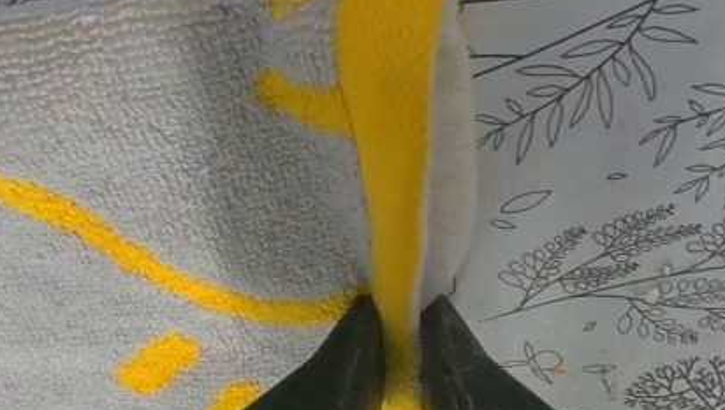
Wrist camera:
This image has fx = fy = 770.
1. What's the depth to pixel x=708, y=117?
12.1 centimetres
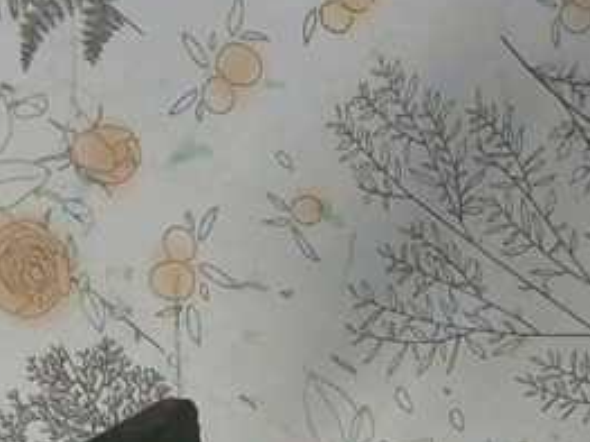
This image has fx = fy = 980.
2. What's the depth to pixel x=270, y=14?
27.1 centimetres
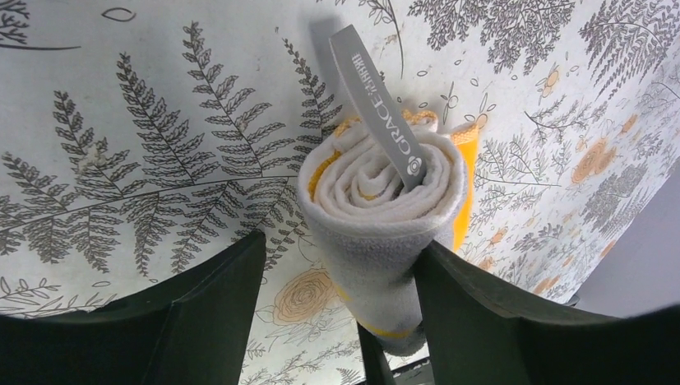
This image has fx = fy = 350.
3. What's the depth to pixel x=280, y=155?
13.5 centimetres
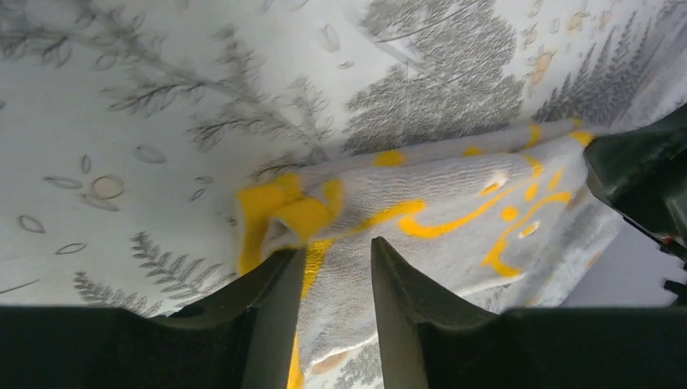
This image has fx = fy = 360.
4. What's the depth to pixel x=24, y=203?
8.7 centimetres
